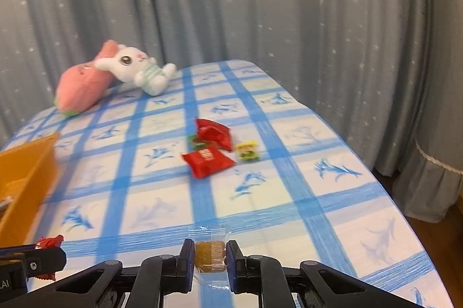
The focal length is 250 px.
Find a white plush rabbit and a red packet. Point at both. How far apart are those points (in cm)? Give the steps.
White plush rabbit: at (131, 65), depth ≈ 51.8 cm
Red packet: at (207, 161), depth ≈ 31.8 cm
Difference in the image plane ≈ 31.2 cm
Depth difference = 51.8 − 31.8 = 20.0 cm
Total distance = √(difference in the image plane² + depth difference²) = √(31.2² + 20.0²) = 37.1 cm
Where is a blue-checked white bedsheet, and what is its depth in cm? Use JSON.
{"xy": [126, 198], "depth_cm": 32.2}
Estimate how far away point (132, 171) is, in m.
0.364
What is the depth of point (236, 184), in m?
0.311
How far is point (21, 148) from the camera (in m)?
0.378
